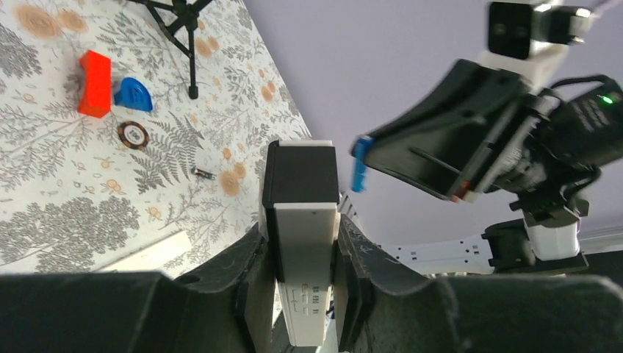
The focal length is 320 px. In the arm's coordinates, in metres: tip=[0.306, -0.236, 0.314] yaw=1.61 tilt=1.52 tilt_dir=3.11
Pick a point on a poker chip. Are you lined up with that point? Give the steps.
Poker chip: pixel (131, 130)
Where the gripper would land, going straight down: (46, 306)
Error right in the picture ≈ 0.001 m
Error up in the picture ≈ 0.220 m
Picture right, in the arm's axes = (cos(yaw), sin(yaw)) = (cos(1.61), sin(1.61)) = (-0.039, 0.999)
Picture up, in the arm's axes = (-sin(yaw), cos(yaw)) = (-0.999, -0.039)
Move = error right · picture right + error up · picture up = 0.001 · (-0.039, 0.999) + 0.220 · (-0.999, -0.039) = (-0.220, -0.008) m
New position = tip + move = (0.306, -0.236) + (-0.220, -0.008) = (0.086, -0.244) m
Length of the move = √((-0.220)² + (-0.008)²) = 0.220 m
Lined up (within 0.02 m)? 0.220 ≥ 0.02, so no
